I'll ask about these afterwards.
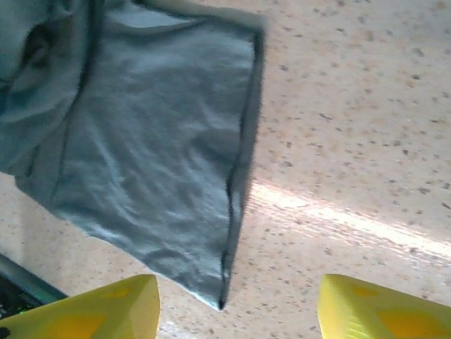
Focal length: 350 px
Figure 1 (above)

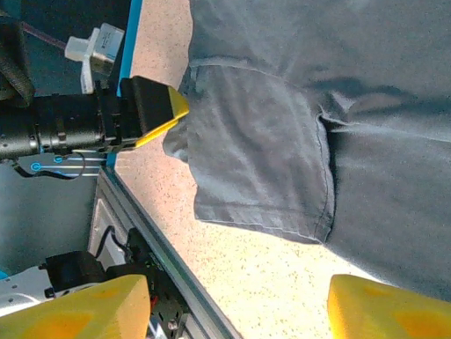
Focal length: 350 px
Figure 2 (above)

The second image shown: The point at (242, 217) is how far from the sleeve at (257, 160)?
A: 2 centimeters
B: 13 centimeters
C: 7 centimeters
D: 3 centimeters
C
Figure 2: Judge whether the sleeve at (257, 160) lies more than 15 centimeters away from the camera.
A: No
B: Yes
B
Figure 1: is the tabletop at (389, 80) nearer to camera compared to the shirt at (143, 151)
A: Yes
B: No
A
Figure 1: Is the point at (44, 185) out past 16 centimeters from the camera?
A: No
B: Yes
B
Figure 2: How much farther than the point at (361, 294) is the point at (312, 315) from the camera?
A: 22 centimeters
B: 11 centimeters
A
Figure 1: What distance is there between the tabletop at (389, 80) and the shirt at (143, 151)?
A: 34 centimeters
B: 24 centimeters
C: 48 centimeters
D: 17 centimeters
D
